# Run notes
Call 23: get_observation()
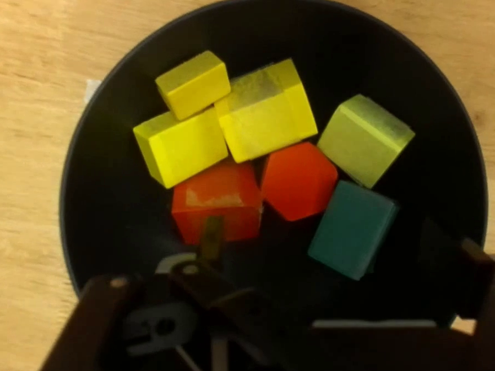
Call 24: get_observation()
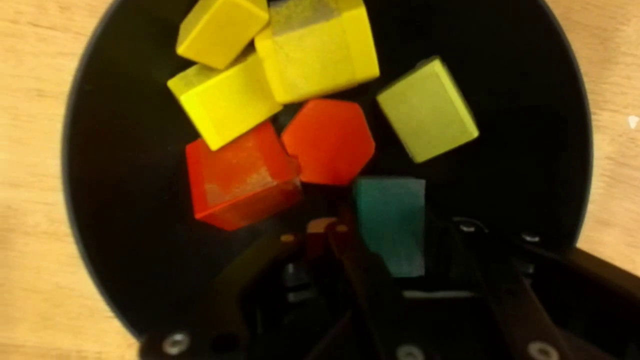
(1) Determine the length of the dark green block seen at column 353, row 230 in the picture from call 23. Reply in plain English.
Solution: I make the dark green block seen at column 353, row 230 in the picture from call 23 about 43 mm.
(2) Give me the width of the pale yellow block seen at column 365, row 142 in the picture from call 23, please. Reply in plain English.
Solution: 35 mm
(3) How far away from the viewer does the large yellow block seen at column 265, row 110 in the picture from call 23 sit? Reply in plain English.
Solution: Roughly 181 mm from the viewpoint.
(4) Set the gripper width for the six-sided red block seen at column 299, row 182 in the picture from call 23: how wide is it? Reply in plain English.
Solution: Something like 38 mm.
